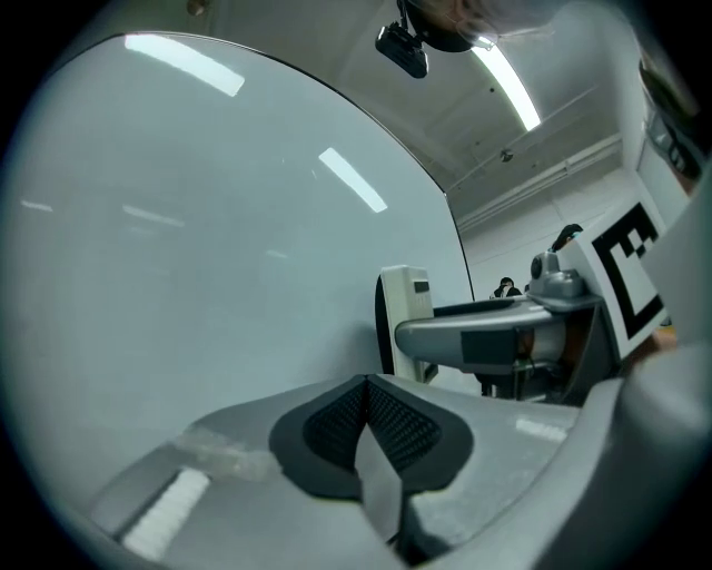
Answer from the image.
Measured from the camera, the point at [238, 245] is 11 cm away.
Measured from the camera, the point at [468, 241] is 306 cm away.
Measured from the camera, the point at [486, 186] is 229 cm away.
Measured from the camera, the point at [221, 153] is 11 cm away.
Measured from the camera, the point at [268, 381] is 11 cm away.
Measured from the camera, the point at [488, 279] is 271 cm away.
